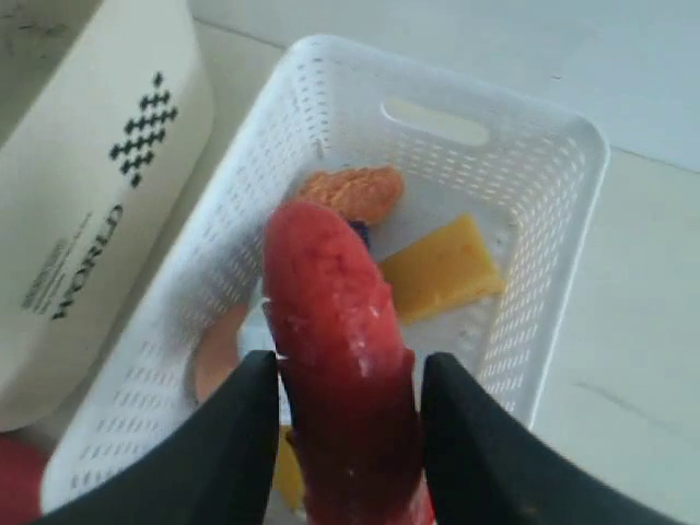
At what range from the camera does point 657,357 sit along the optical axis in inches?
10.75

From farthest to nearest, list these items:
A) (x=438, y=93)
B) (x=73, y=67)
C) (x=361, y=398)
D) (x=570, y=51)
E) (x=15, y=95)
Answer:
(x=15, y=95) > (x=570, y=51) > (x=438, y=93) > (x=73, y=67) > (x=361, y=398)

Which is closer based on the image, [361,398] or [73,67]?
[361,398]

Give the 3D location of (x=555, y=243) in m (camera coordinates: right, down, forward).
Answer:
(0.085, 0.001, 0.222)

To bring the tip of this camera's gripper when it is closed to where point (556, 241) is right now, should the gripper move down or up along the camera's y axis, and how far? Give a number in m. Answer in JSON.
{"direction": "up", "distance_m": 0.034}

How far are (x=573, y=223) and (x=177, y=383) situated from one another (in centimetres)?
18.4

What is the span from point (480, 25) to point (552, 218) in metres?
0.105

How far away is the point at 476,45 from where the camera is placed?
0.936 ft

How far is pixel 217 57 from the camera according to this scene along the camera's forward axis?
34.6cm

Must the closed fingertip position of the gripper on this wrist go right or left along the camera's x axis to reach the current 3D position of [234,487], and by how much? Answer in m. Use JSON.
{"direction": "left", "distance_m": 0.018}

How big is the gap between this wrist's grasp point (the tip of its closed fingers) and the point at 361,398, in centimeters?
2.1

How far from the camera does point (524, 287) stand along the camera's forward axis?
246 mm

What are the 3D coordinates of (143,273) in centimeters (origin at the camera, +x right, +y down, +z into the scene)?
(-11.1, 1.8, 29.6)

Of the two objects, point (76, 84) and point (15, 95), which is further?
point (15, 95)

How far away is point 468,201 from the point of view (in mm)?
302

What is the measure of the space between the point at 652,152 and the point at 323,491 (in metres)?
0.285

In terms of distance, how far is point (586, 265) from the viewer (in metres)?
0.291

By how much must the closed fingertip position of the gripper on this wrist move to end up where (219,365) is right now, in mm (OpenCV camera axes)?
(-59, 22, 120)

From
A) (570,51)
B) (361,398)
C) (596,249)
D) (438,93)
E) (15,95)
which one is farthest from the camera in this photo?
(15,95)

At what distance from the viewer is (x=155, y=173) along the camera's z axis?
0.268 metres

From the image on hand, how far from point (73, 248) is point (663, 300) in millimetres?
284

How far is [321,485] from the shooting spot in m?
0.105

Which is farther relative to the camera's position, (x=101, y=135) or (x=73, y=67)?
(x=101, y=135)

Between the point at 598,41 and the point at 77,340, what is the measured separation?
0.277m

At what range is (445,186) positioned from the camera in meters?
0.303

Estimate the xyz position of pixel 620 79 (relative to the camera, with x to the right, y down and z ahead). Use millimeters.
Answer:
(134, -79, 268)

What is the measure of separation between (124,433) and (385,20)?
238 mm
